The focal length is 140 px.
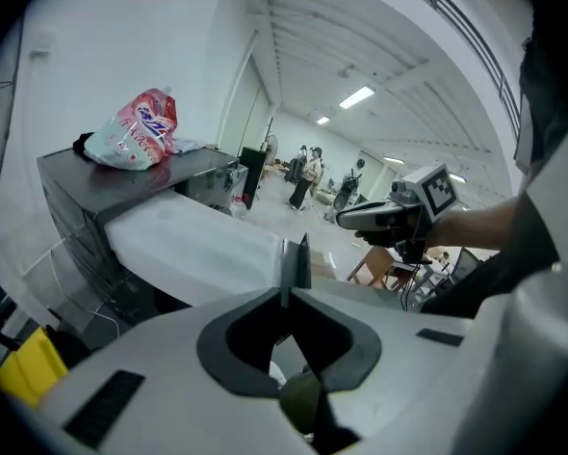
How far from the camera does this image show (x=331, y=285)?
137.2 cm

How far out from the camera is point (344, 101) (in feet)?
6.764

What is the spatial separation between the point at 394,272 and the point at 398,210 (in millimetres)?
1935

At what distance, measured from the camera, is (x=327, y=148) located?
4589 millimetres

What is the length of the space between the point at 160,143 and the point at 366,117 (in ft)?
13.596

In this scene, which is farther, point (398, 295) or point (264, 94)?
point (264, 94)

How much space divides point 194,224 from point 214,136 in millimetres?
1957

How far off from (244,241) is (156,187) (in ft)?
0.637

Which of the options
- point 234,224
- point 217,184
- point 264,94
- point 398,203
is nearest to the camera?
point 398,203

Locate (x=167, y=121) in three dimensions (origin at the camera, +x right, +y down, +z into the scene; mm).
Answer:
(-338, -298, 288)

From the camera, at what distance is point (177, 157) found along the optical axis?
1.184ft

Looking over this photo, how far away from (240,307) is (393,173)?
6199 millimetres

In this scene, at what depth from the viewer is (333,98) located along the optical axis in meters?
2.556

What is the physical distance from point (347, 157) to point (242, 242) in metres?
5.482

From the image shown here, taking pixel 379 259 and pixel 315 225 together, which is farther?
pixel 315 225

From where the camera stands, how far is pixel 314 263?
187.8 centimetres

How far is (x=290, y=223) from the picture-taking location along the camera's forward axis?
9.241ft

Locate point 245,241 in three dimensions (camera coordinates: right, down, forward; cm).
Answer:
(-7.1, 2.7, 26.9)

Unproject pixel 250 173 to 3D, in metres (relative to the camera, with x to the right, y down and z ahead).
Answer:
(-0.534, -0.871, 2.201)

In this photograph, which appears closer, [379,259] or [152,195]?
[152,195]

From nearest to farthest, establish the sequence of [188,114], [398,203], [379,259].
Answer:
1. [398,203]
2. [188,114]
3. [379,259]

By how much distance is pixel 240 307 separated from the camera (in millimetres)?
76

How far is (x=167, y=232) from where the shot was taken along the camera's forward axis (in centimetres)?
19.8
